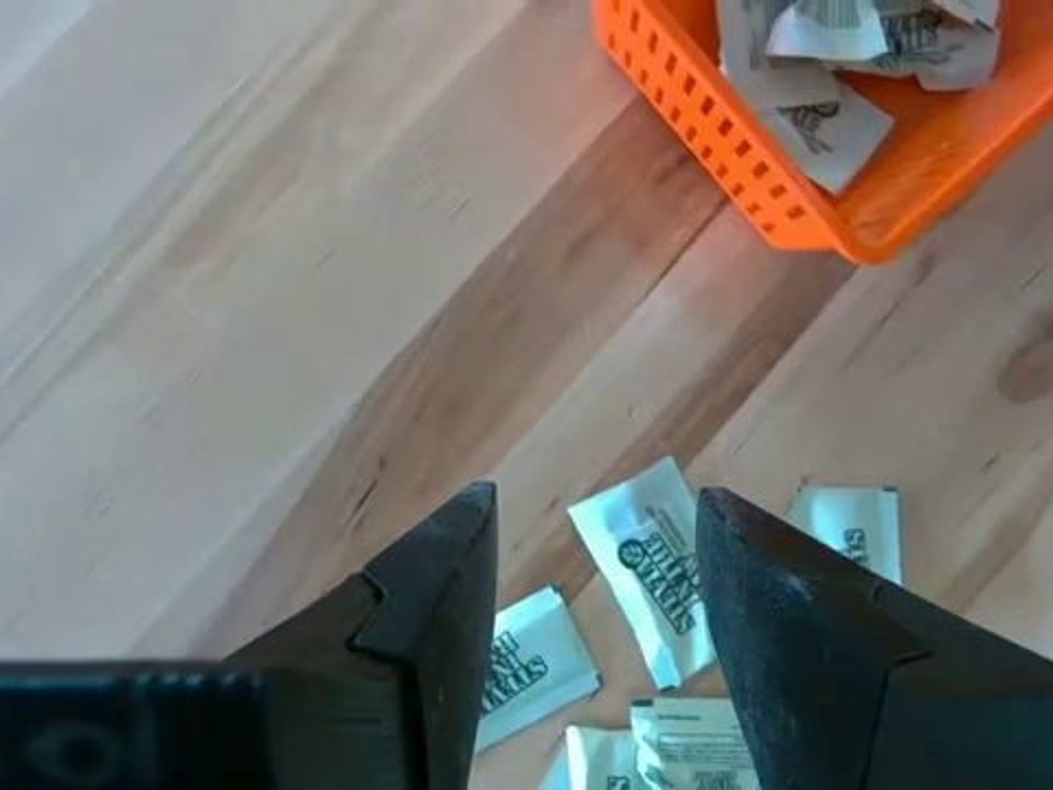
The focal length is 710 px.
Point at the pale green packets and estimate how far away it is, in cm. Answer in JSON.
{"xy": [652, 576], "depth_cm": 21.2}
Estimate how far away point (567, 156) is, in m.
0.22
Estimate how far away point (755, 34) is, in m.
0.20
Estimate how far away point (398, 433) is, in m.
0.21
